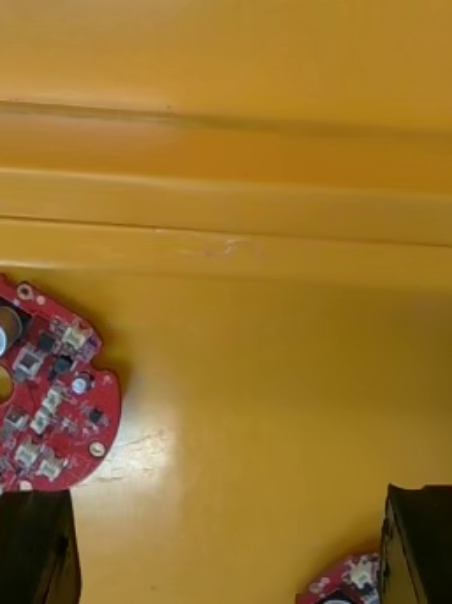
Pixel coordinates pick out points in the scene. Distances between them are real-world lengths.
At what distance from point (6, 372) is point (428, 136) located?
0.188 metres

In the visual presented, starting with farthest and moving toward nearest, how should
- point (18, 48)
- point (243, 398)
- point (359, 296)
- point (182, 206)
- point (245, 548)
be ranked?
point (245, 548), point (243, 398), point (359, 296), point (18, 48), point (182, 206)

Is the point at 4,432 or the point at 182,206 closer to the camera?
the point at 182,206

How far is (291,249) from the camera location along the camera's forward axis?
0.649ft

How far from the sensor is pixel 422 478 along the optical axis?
313 mm

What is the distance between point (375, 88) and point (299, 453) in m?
0.156

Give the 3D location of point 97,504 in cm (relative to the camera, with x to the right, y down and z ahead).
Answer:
(-5.6, 8.6, 31.9)

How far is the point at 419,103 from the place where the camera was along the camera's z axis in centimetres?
24.1

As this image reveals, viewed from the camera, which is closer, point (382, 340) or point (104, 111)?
point (104, 111)

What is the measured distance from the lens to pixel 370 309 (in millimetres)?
277

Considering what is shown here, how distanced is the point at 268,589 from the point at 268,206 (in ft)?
0.705

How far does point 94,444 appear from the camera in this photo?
0.941 ft

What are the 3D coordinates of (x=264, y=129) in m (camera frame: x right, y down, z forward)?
(0.014, -0.062, 0.243)

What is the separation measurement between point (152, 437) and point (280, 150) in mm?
143

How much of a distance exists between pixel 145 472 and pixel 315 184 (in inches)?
6.73

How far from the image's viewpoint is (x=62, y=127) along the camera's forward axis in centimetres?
22.5

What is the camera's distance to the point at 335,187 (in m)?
0.190

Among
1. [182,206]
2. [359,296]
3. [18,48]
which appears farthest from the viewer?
[359,296]

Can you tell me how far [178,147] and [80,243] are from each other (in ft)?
0.150

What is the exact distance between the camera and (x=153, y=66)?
0.773 ft

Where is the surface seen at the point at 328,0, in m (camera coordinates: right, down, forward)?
(0.035, -0.103, 0.225)

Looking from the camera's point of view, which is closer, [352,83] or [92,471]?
[352,83]

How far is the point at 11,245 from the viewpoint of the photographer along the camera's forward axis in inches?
7.77
